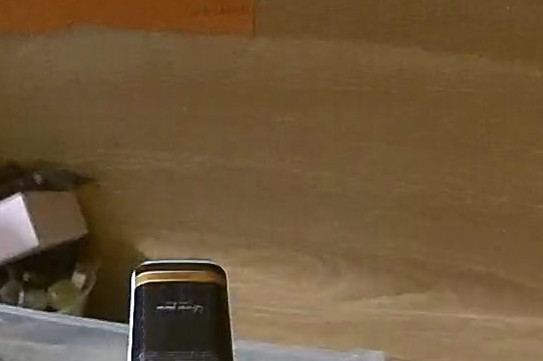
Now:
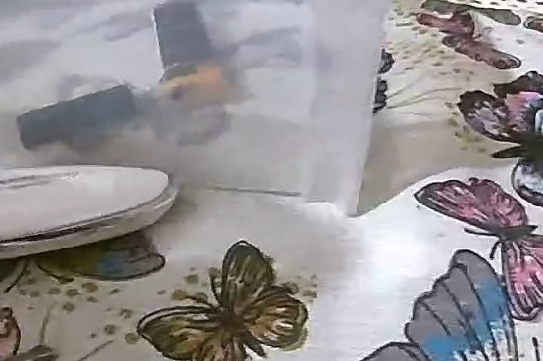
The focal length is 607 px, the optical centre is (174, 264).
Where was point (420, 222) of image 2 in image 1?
out of view
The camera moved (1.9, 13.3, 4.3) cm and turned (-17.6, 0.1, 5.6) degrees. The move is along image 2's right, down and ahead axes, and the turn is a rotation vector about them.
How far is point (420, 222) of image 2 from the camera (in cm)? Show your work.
Same point in image 1: out of view, so can't triangulate
Depth: about 17.2 cm
